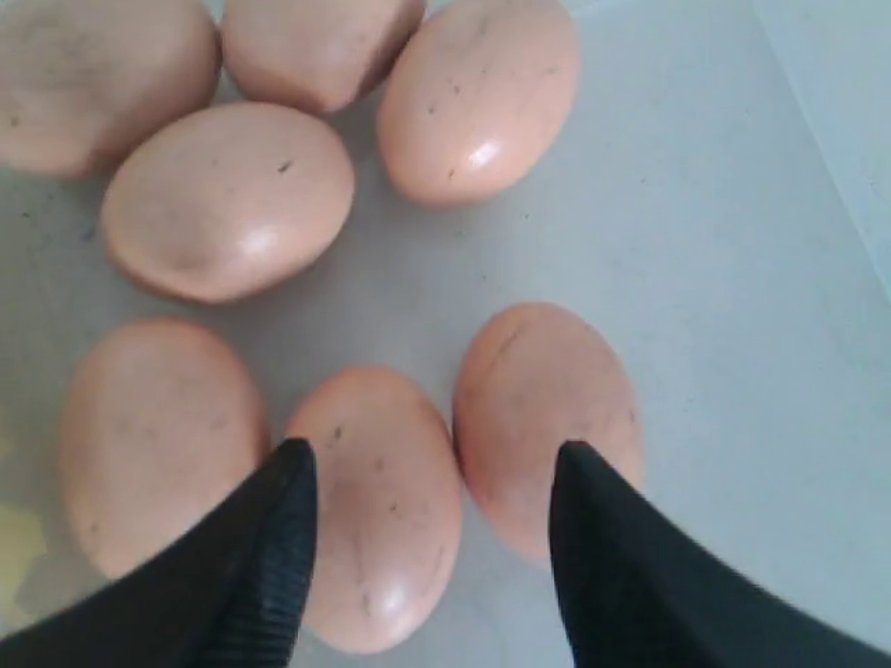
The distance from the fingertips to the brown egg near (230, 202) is 7.1 cm.
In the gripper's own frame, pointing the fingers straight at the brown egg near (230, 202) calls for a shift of 4.3 cm to the left and 4.2 cm up.
